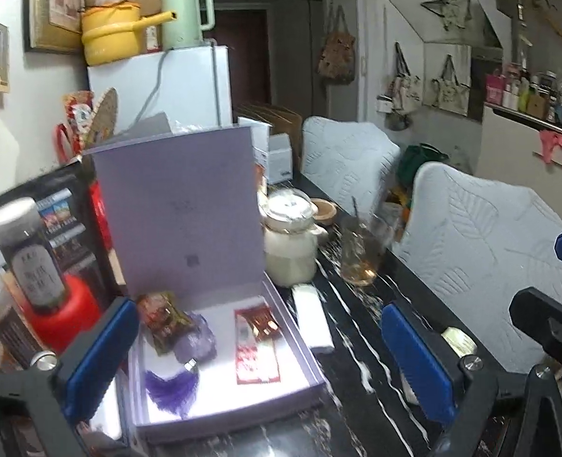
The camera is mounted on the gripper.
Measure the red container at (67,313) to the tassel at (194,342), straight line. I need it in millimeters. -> approximately 176 mm
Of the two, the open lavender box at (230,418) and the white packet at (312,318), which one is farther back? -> the white packet
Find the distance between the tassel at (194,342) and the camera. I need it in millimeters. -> approximately 370 mm
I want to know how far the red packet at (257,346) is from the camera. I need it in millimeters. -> approximately 396 mm
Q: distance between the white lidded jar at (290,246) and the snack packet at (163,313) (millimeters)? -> approximately 219 mm
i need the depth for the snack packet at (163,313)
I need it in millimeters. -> approximately 373 mm
